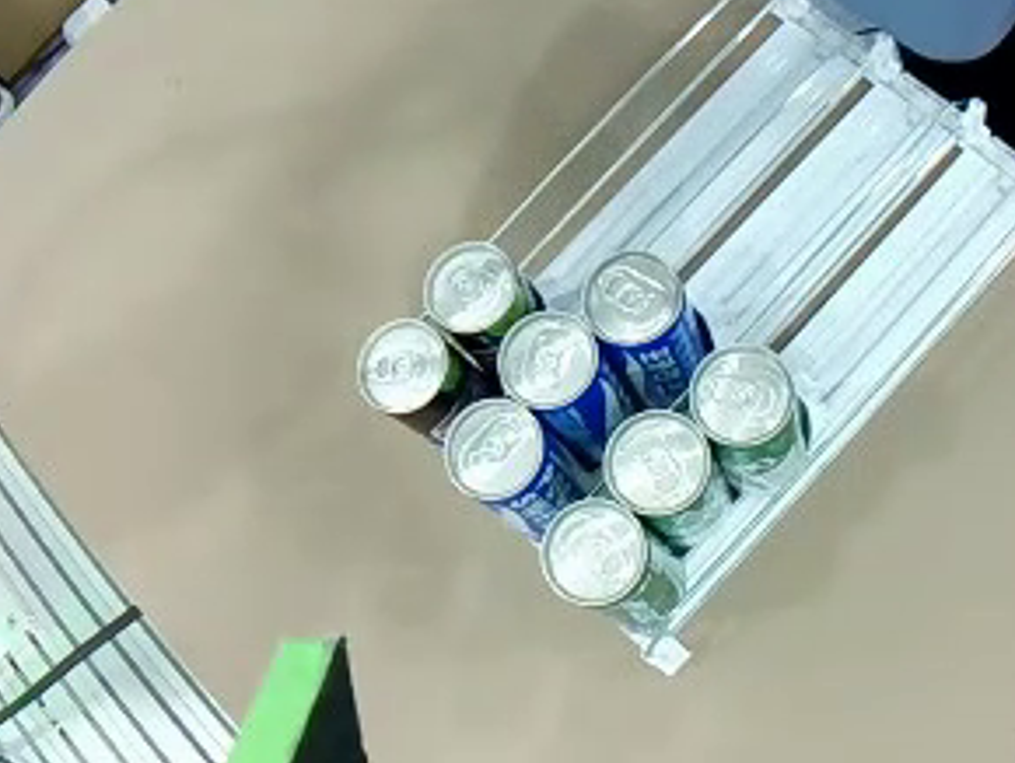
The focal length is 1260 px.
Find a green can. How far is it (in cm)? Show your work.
Pixel: (750, 407)
Edge pixels: (713, 436), (797, 393)
Apparent span = sqrt((797 - 713)^2 + (436 - 393)^2) = 94 px
True span: about 4.5 cm
Distance = focal length * true span / apparent span = 1260 * 4.5 / 94 = 60.3 cm
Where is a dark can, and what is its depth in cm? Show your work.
Pixel: (642, 309)
Edge pixels: (613, 352), (689, 302)
Apparent span = sqrt((689 - 613)^2 + (352 - 302)^2) = 91 px
True span: about 4.5 cm
Distance = focal length * true span / apparent span = 1260 * 4.5 / 91 = 62.3 cm
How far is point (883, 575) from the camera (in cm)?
70.7
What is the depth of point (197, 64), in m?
0.896
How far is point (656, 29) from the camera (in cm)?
84.2
